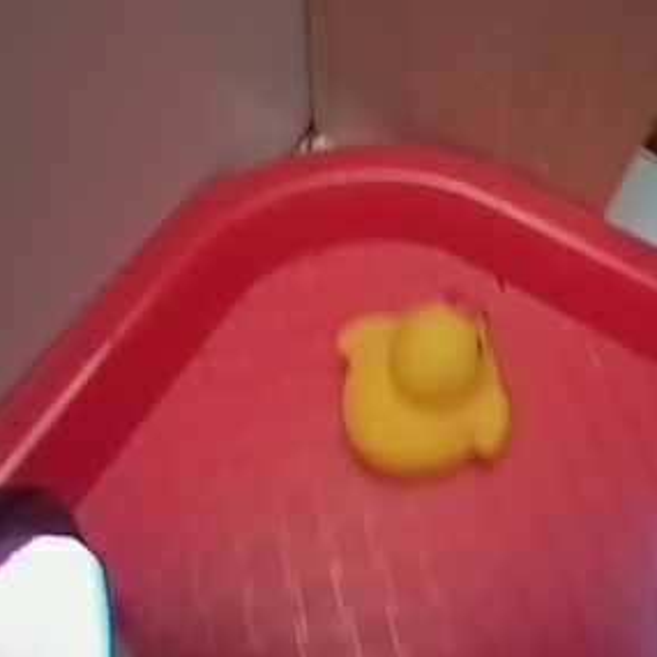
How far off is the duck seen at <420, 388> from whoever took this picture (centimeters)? 14.3 cm
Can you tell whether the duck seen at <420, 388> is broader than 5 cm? no
